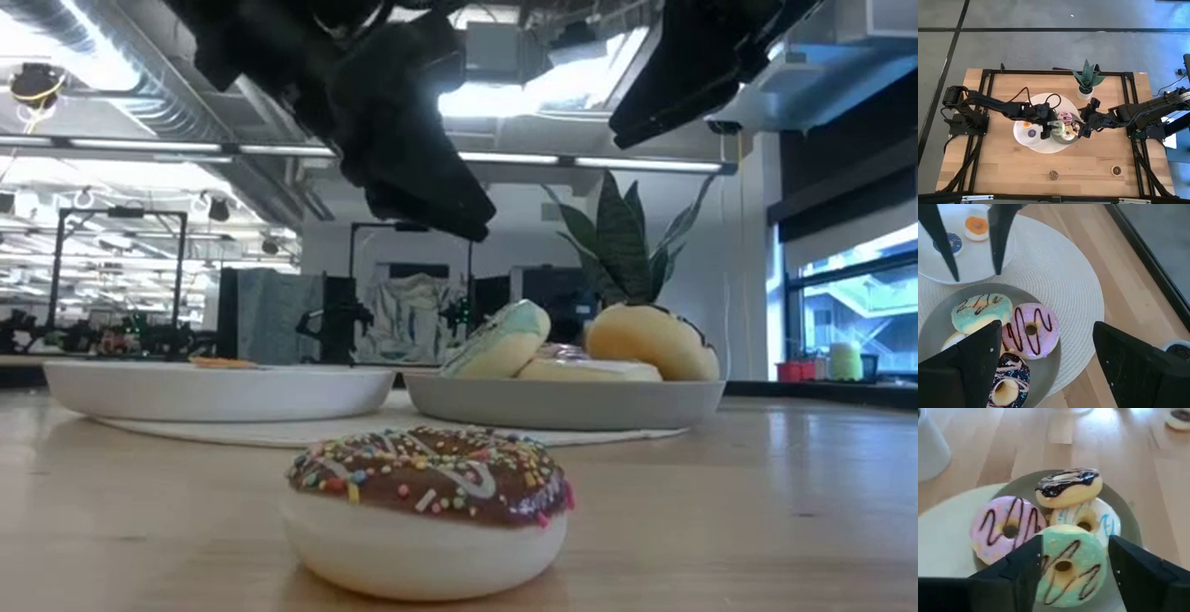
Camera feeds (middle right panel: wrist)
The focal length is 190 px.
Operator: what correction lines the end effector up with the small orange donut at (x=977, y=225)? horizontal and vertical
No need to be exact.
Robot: Left: 0.11 m, up: 0.06 m
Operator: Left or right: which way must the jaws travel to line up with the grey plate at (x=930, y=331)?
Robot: Left
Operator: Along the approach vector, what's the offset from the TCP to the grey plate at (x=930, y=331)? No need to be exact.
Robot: 0.13 m
